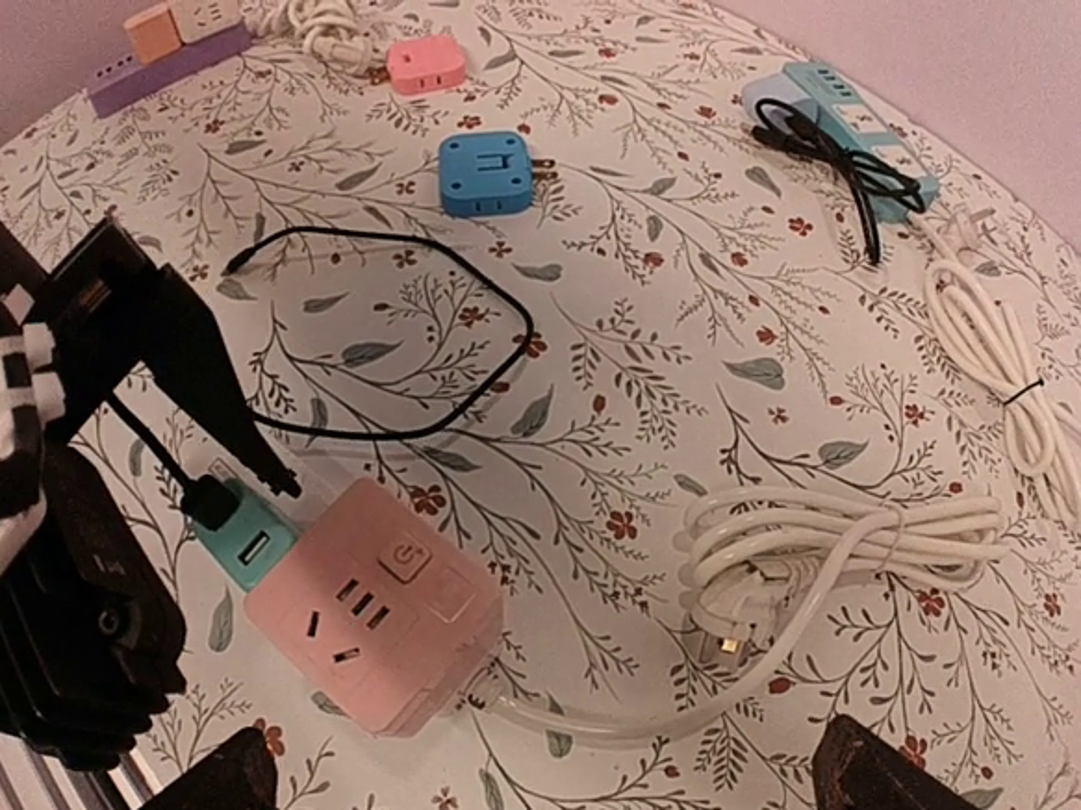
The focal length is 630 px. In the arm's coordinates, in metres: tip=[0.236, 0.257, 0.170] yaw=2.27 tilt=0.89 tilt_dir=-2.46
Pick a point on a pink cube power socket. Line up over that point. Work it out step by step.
Pink cube power socket: at (377, 621)
Going straight down, the gripper lands at: (535, 747)
Gap right in the image ~ -0.045 m
Gap up in the image ~ 0.037 m
Image right, in the arm's axes = (cos(yaw), sin(yaw)) = (cos(2.27), sin(2.27)) = (-0.644, 0.765)
Image up, in the arm's axes = (-sin(yaw), cos(yaw)) = (-0.765, -0.644)
Move = gap right * image right + gap up * image up = -0.045 * (-0.644, 0.765) + 0.037 * (-0.765, -0.644) = (0.001, -0.058) m
New position = tip + move = (0.236, 0.257) + (0.001, -0.058) = (0.237, 0.199) m
Length of the move = sqrt(0.001**2 + (-0.058)**2) = 0.058 m
Lined up already (within 0.02 m)? 0.058 >= 0.02, so no
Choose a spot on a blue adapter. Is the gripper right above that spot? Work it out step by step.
Blue adapter: at (488, 171)
Going straight down, the gripper lands at: (535, 747)
Gap right in the image ~ -0.023 m
Gap up in the image ~ 0.312 m
Image right, in the arm's axes = (cos(yaw), sin(yaw)) = (cos(2.27), sin(2.27)) = (-0.644, 0.765)
Image up, in the arm's axes = (-sin(yaw), cos(yaw)) = (-0.765, -0.644)
Move = gap right * image right + gap up * image up = -0.023 * (-0.644, 0.765) + 0.312 * (-0.765, -0.644) = (-0.224, -0.219) m
New position = tip + move = (0.236, 0.257) + (-0.224, -0.219) = (0.012, 0.038) m
Length of the move = sqrt((-0.224)**2 + (-0.219)**2) = 0.313 m
Lined up (within 0.02 m)? 0.313 >= 0.02, so no
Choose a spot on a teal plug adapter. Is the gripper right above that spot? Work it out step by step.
Teal plug adapter: at (247, 542)
Going straight down, the gripper lands at: (535, 747)
Gap right in the image ~ -0.094 m
Gap up in the image ~ 0.064 m
Image right, in the arm's axes = (cos(yaw), sin(yaw)) = (cos(2.27), sin(2.27)) = (-0.644, 0.765)
Image up, in the arm's axes = (-sin(yaw), cos(yaw)) = (-0.765, -0.644)
Move = gap right * image right + gap up * image up = -0.094 * (-0.644, 0.765) + 0.064 * (-0.765, -0.644) = (0.012, -0.113) m
New position = tip + move = (0.236, 0.257) + (0.012, -0.113) = (0.248, 0.144) m
Length of the move = sqrt(0.012**2 + (-0.113)**2) = 0.114 m
Lined up (within 0.02 m)? 0.114 >= 0.02, so no
